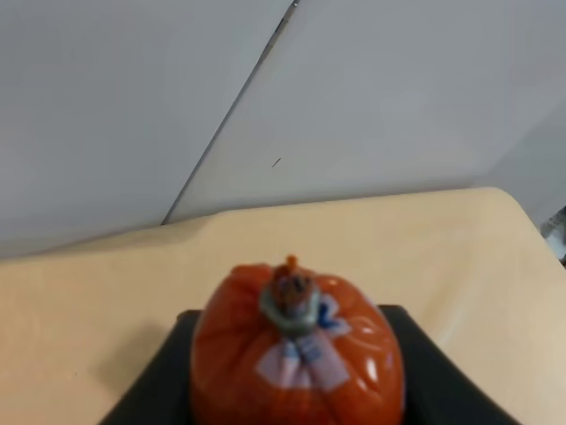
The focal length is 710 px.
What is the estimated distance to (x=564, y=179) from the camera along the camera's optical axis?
41.03 inches

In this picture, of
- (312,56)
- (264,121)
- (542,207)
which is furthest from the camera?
(542,207)

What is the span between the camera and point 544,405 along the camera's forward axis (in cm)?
64.0

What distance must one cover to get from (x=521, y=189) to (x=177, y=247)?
602mm

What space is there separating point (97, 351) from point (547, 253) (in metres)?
0.54

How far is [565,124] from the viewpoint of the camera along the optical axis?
84.9 cm

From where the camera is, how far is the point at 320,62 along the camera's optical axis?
496 mm

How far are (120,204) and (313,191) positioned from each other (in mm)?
205

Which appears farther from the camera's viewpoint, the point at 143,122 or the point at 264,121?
the point at 264,121

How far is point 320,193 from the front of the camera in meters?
0.68

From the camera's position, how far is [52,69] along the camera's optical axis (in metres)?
0.39

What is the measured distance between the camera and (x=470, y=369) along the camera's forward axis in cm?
62.4

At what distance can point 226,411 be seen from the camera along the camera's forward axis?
8.5cm

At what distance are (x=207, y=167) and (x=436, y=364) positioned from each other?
46.3 centimetres

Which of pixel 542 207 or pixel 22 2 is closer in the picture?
pixel 22 2

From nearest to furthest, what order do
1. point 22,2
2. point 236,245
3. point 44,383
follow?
point 22,2
point 44,383
point 236,245

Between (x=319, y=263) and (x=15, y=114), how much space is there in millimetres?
301

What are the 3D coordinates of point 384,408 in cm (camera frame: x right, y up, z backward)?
(1.2, -2.4, -8.7)

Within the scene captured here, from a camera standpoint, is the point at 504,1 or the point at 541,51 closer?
the point at 504,1

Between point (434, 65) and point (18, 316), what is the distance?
36.6 centimetres

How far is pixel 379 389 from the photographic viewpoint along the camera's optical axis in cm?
8.7

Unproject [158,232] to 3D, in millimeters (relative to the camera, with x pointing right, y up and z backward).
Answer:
(-99, -16, -562)

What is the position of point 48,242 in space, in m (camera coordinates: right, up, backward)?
(-0.176, -0.022, -0.531)
